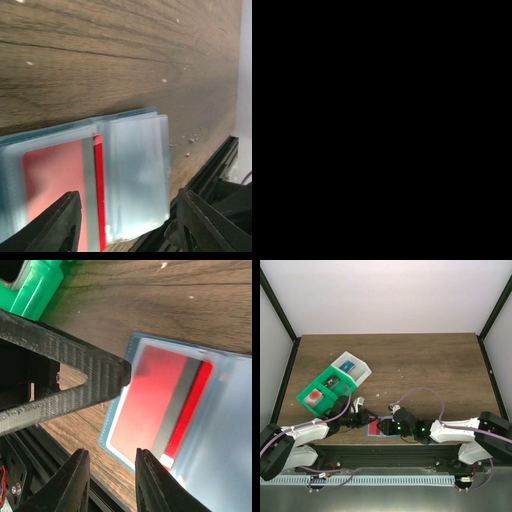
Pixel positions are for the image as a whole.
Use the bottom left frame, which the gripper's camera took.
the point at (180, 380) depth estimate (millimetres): 140
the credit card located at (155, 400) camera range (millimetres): 151
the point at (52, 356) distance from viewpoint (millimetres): 86
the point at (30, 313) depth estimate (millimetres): 268
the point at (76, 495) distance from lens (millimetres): 73
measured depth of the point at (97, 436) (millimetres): 198
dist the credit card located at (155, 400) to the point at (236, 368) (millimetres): 54
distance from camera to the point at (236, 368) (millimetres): 122
